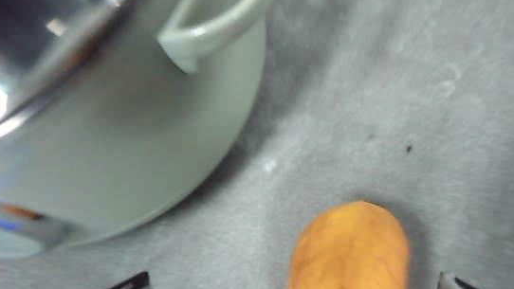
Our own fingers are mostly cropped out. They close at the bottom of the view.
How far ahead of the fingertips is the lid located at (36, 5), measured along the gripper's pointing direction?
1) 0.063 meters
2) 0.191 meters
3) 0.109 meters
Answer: 2)
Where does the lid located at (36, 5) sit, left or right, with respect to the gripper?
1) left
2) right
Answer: 1)
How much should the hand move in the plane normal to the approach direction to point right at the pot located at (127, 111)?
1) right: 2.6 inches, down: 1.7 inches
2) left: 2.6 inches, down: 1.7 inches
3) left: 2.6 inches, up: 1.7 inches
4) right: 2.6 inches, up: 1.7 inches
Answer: 3)
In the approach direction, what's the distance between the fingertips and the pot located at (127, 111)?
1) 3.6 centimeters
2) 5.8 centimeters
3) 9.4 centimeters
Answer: 2)
